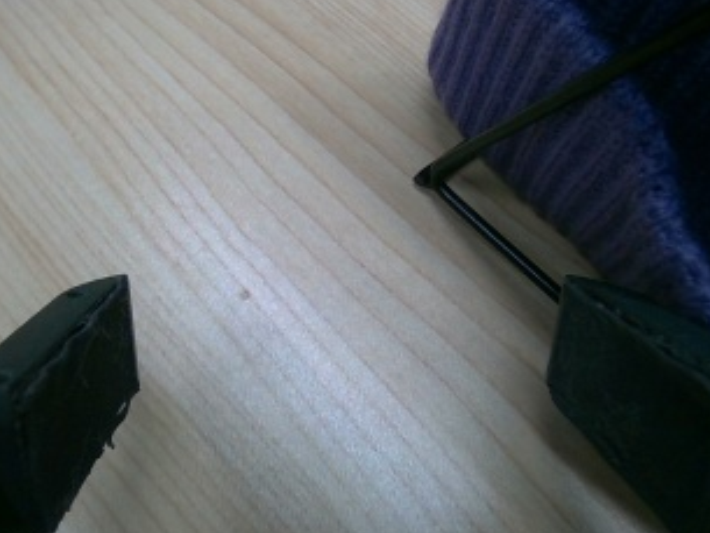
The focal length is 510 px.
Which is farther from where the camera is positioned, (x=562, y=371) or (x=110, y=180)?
(x=110, y=180)

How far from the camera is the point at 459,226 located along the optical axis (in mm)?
135

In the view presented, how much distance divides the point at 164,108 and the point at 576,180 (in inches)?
4.53

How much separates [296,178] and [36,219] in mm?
72

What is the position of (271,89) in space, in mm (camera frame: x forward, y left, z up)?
(155, 26, 55)

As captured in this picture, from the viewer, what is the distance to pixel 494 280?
0.421ft

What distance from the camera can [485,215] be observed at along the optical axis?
0.137 meters

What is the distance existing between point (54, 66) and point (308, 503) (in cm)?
15.4

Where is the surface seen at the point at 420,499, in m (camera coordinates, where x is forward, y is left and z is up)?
(0.104, -0.013, -0.047)

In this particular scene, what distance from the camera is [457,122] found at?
13.8 centimetres

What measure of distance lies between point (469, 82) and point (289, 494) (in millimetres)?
102

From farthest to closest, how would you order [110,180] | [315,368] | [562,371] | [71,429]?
[110,180] > [315,368] > [562,371] > [71,429]

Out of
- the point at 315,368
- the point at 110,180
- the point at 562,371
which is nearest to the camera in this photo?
the point at 562,371

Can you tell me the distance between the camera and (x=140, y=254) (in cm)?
12.5

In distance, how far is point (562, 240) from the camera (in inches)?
5.27

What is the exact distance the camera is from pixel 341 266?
0.127 m

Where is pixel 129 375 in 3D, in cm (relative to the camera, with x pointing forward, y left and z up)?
(8.7, 4.1, -2.0)

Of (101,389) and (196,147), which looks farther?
(196,147)

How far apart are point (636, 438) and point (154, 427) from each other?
89 mm

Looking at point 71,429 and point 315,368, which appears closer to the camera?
point 71,429

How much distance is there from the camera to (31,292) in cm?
11.8

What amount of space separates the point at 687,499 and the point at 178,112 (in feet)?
0.479

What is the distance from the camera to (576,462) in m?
0.109
